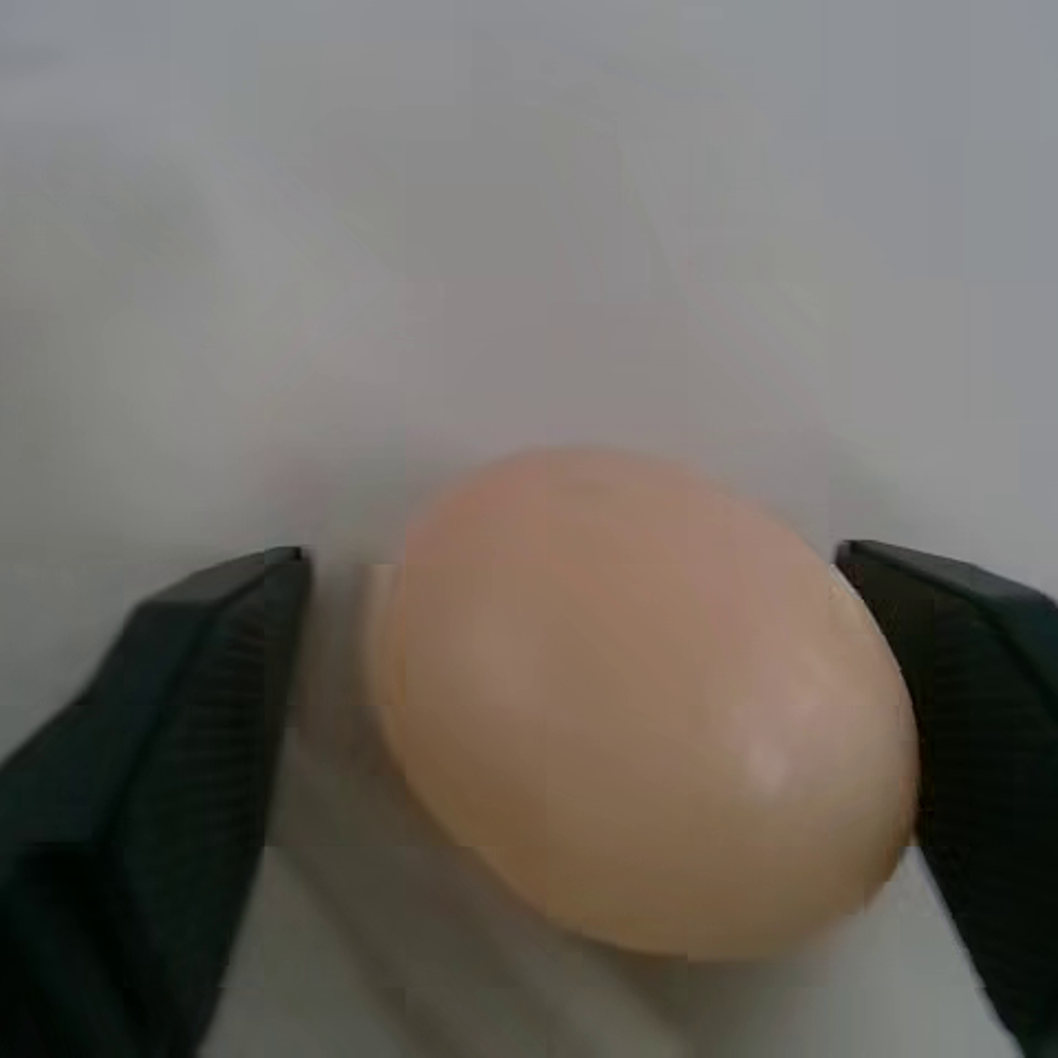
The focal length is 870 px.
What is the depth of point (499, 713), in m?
0.069
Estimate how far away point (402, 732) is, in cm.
7.4
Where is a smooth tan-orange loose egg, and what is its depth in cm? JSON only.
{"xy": [646, 695], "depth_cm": 6.6}
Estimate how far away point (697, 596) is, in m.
0.071
